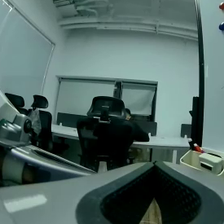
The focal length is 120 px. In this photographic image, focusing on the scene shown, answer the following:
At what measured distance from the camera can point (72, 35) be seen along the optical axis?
2.630 meters

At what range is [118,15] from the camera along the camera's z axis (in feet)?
6.713

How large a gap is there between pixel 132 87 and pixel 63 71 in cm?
148.8

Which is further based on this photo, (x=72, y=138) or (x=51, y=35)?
(x=51, y=35)

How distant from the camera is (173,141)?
163.0cm

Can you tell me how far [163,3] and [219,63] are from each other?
251.6cm

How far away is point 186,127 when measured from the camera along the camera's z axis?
1848 mm

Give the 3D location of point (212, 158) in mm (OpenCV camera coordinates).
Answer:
(203, 105, 192)

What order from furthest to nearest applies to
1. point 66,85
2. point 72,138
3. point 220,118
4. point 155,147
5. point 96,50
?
point 66,85 > point 96,50 > point 72,138 > point 155,147 > point 220,118

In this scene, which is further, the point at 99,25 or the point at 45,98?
the point at 99,25

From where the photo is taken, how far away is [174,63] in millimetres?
2004

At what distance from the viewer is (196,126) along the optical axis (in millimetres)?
325

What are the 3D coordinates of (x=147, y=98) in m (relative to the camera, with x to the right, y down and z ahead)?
(0.685, -0.271, 2.317)

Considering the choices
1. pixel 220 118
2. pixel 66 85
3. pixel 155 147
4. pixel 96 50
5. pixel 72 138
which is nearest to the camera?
pixel 220 118

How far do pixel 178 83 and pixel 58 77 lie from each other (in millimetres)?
2510

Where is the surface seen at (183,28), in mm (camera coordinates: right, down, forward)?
(1216, -1571, 1712)

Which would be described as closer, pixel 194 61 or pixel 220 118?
pixel 220 118

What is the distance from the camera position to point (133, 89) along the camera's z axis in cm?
238.8

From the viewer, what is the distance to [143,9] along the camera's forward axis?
1.962 meters

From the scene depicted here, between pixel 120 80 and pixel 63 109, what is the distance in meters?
1.338

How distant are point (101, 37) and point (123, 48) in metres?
0.564

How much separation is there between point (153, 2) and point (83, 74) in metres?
1.991

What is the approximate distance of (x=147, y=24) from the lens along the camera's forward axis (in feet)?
6.117
